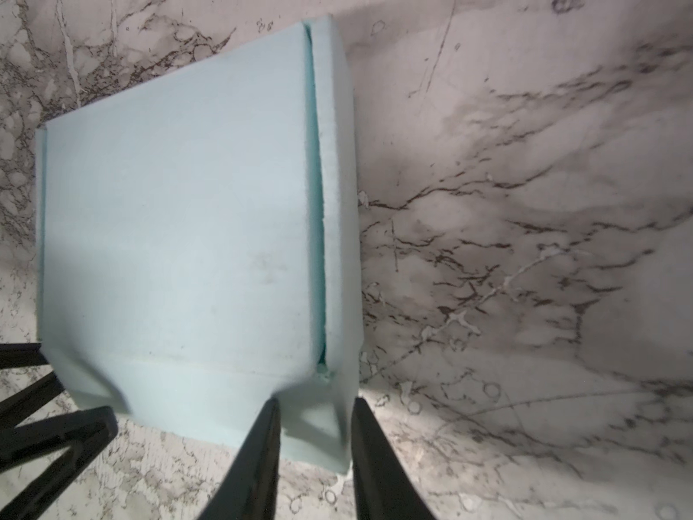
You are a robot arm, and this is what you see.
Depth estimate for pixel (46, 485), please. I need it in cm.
Close to 10.1 centimeters.
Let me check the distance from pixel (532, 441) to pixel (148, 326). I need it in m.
Best guess: 0.145 meters.
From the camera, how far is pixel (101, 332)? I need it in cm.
Depth: 11.4 centimeters.
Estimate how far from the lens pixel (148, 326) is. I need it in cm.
Approximately 10.6 centimeters.
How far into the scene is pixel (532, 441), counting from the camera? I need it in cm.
It's 11.0 centimeters away.
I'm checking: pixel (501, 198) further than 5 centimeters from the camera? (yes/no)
yes
